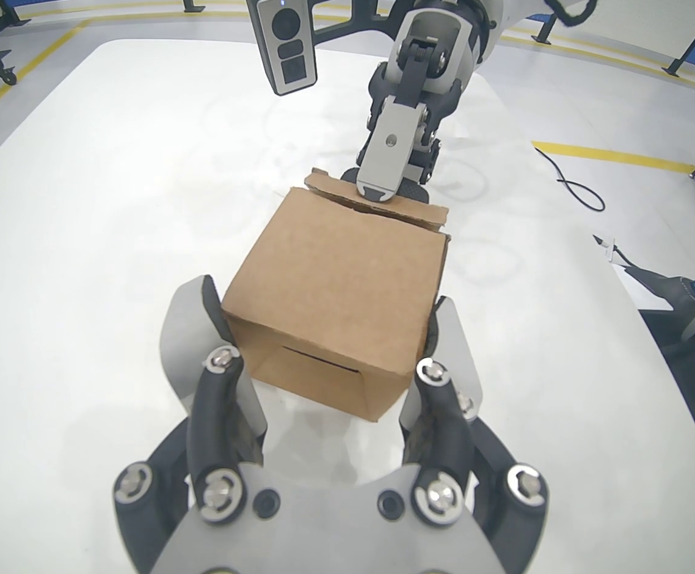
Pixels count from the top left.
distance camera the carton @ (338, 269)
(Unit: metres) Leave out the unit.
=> 0.122
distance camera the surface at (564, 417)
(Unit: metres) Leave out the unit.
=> 0.186
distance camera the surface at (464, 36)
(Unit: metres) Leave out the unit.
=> 0.158
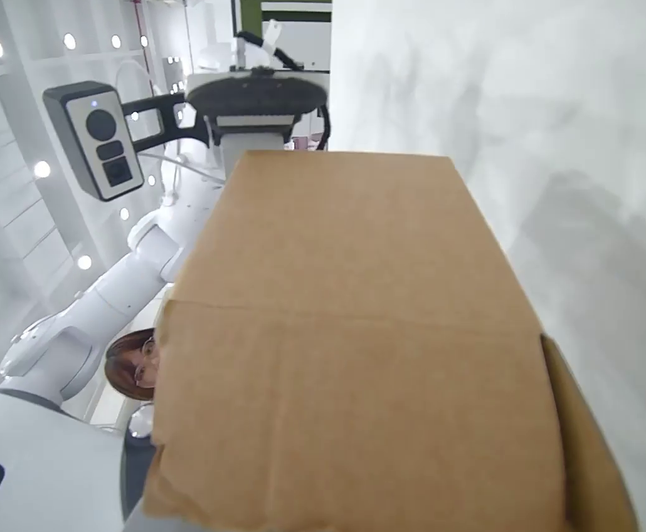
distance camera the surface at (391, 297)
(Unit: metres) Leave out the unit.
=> 0.064
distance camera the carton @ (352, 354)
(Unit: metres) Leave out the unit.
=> 0.056
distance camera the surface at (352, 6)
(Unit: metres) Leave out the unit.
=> 0.347
